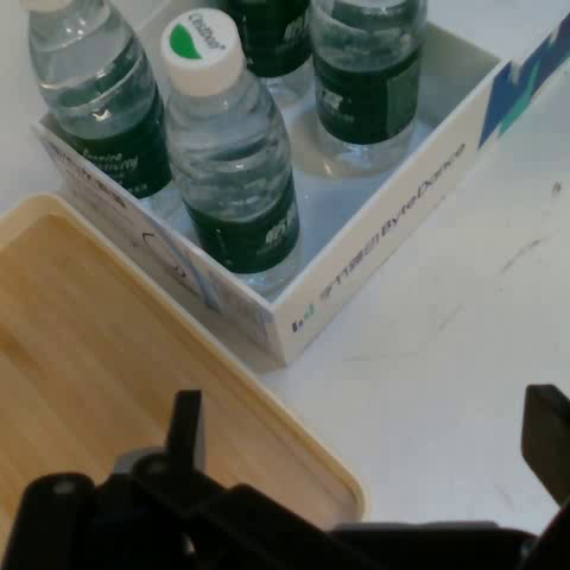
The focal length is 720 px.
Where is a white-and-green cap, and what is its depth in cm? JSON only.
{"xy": [202, 54], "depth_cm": 28.5}
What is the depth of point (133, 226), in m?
0.432
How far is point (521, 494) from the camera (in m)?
0.364
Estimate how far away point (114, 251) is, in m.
0.451
